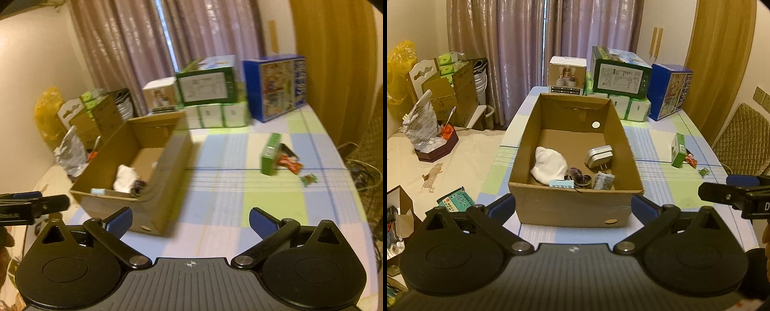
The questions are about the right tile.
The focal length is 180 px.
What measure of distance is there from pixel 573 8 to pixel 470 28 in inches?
39.04

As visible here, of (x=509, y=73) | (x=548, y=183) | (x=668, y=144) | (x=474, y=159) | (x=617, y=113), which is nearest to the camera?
(x=548, y=183)

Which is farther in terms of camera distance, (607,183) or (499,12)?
(499,12)

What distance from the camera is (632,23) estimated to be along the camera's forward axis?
46.97 inches

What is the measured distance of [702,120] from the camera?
0.909 meters

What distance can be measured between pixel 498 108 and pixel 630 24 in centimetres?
151.8

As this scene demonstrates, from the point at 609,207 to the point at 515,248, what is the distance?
0.814 ft

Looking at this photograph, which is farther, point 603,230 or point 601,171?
point 601,171

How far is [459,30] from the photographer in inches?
46.88

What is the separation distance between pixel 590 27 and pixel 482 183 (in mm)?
1416

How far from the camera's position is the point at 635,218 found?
0.364 metres

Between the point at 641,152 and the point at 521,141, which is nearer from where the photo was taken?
the point at 521,141

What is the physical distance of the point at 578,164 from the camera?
477 mm

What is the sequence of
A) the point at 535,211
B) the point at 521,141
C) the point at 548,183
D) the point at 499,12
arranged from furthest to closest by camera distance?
the point at 499,12 → the point at 548,183 → the point at 521,141 → the point at 535,211

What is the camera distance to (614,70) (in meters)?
0.550

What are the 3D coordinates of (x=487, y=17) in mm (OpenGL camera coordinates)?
(-762, 1186, -1109)

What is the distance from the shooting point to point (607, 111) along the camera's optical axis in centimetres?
53.0

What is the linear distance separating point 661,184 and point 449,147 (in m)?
1.022

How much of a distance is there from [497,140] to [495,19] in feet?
3.760

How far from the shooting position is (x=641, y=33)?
1198mm

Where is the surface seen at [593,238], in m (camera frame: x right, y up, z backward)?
(0.041, -0.174, -0.325)

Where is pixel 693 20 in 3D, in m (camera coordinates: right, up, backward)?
(0.585, 0.639, -0.538)

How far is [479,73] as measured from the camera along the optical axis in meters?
1.242
